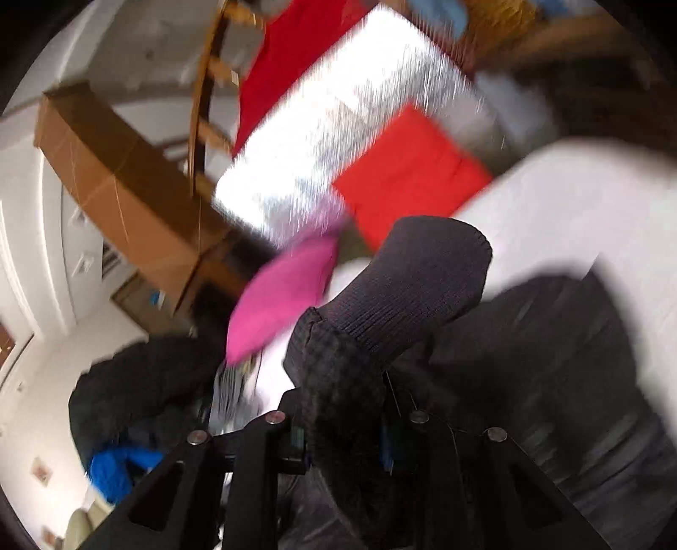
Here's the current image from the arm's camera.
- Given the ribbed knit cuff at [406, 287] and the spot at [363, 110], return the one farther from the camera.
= spot at [363, 110]
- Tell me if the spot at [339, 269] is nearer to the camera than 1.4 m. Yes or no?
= Yes.
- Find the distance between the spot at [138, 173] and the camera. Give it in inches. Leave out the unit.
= 29.6
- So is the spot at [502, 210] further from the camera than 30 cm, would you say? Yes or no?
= Yes.
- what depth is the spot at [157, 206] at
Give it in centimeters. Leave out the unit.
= 77.1
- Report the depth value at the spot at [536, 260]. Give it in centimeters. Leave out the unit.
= 26.4
